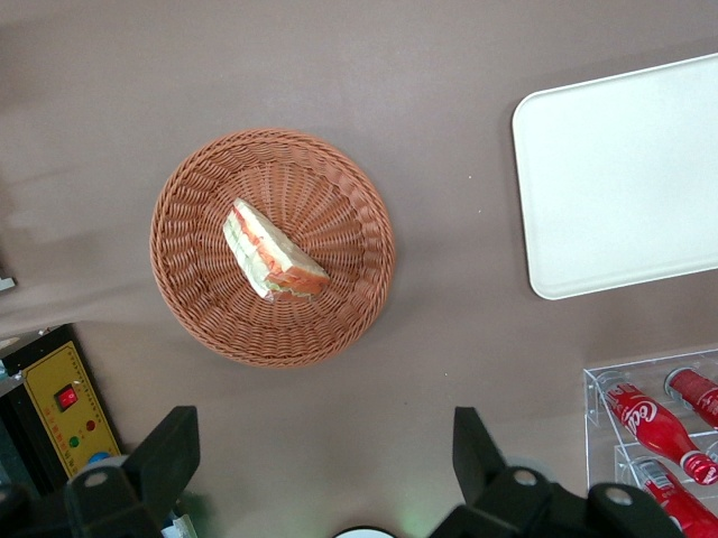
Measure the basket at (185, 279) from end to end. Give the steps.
Real size ≈ 29.2 cm
Opposite edges: (150, 256), (394, 240)
Size in pixels = √((394 − 150)² + (256 − 240)²) = 245 px
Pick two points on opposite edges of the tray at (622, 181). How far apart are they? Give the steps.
Real size ≈ 26.6 cm
Opposite edges: (613, 76), (636, 284)
Size in pixels = √((636 − 613)² + (284 − 76)²) = 209 px
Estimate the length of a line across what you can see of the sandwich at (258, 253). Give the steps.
Real size ≈ 14.1 cm
Opposite edges: (224, 222), (309, 298)
Size in pixels = √((309 − 224)² + (298 − 222)²) = 114 px
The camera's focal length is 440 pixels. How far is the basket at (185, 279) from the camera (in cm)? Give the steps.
Distance from the camera = focal length × real size / size in pixels = 440 × 29.2 / 245 = 52.4 cm
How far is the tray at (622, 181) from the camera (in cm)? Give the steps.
Distance from the camera = focal length × real size / size in pixels = 440 × 26.6 / 209 = 56.0 cm
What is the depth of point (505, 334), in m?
0.605
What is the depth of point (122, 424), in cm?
64.2
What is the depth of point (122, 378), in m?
0.623
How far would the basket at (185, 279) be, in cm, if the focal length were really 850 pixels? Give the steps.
Distance from the camera = focal length × real size / size in pixels = 850 × 29.2 / 245 = 101.3 cm
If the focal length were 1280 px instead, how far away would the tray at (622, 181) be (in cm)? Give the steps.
Distance from the camera = focal length × real size / size in pixels = 1280 × 26.6 / 209 = 162.9 cm
